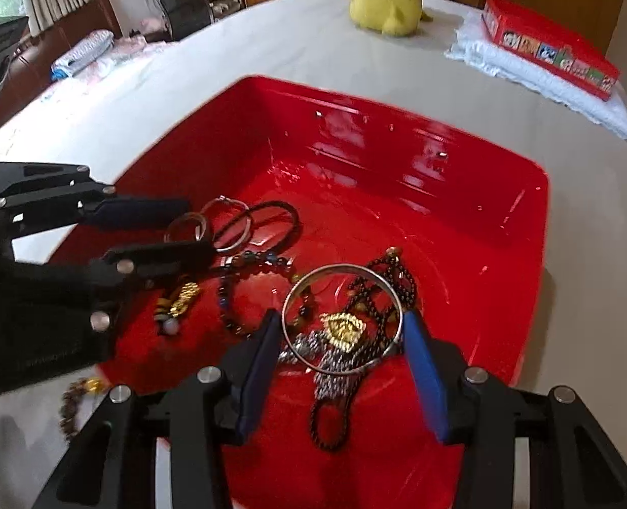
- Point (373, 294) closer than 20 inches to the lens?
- yes
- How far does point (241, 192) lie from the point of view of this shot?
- about 9.8 inches
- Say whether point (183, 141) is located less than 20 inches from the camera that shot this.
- yes
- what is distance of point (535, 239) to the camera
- about 5.2 inches
